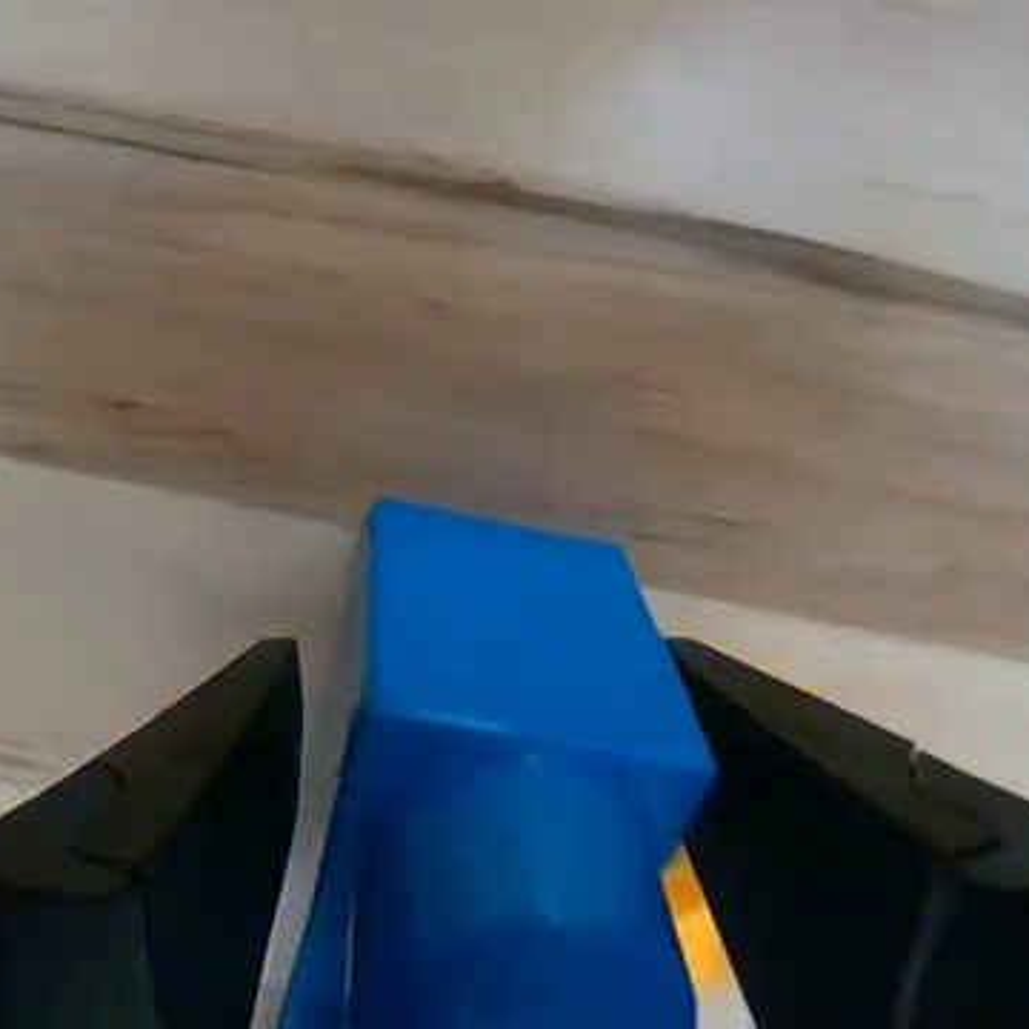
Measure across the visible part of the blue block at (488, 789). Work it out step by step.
Real size ≈ 3.1 cm
Endpoints: (344, 764), (687, 824)
Size in the image = √((687 − 344)² + (824 − 764)²) = 348 px
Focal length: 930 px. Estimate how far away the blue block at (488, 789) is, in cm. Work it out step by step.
Depth = focal length × real size ÷ size in the image = 930 × 3.1 ÷ 348 = 8.3 cm
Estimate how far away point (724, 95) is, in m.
0.09
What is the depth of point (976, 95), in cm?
9.2
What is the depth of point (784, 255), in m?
0.10
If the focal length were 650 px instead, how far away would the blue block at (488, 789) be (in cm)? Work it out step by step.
Depth = focal length × real size ÷ size in the image = 650 × 3.1 ÷ 348 = 5.8 cm
